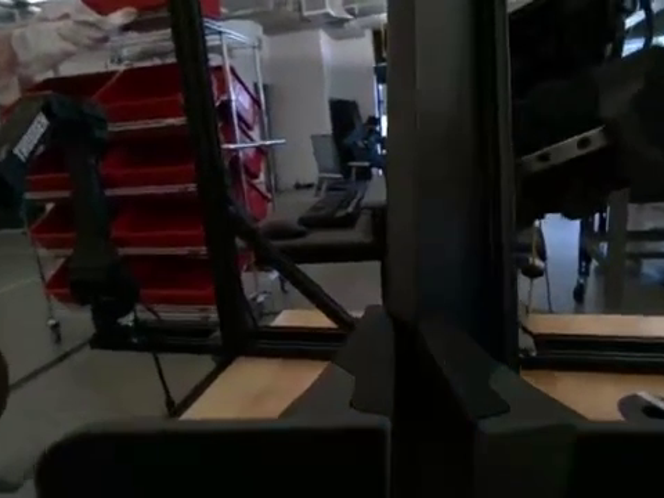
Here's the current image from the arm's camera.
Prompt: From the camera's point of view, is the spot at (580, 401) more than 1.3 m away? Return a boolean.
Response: False

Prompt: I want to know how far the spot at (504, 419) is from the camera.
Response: Roughly 0.057 m.

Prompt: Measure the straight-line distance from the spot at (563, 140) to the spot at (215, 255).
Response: Roughly 0.479 m.

